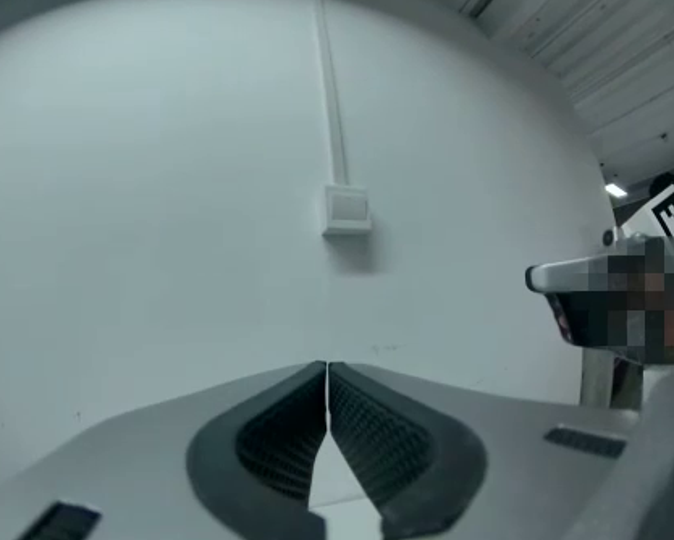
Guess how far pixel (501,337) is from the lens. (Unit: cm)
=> 59.2 cm.
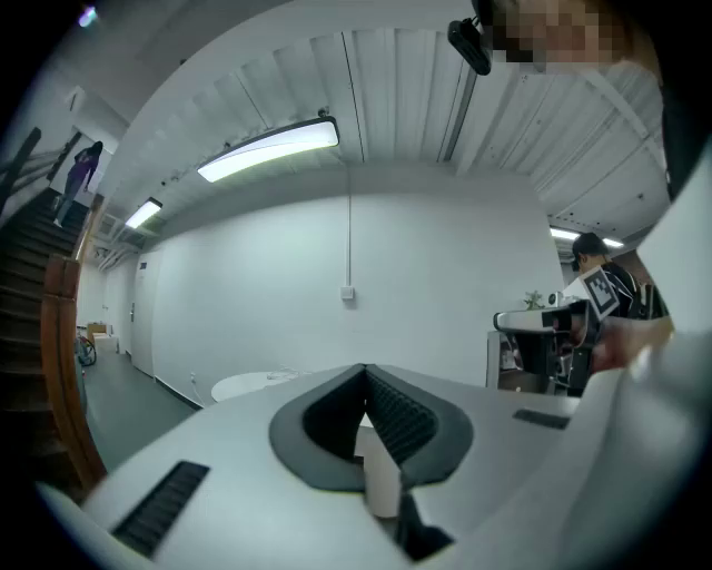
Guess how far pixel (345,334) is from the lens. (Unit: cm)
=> 114.9 cm.
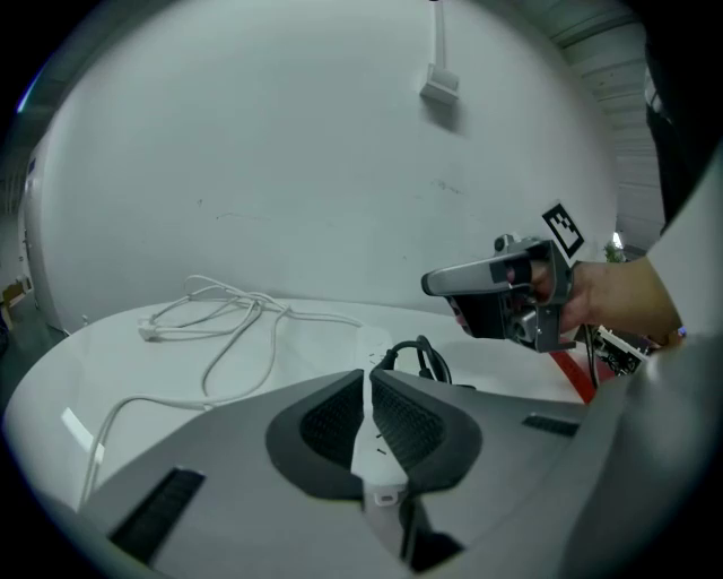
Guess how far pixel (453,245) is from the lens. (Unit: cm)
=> 39.7 cm.
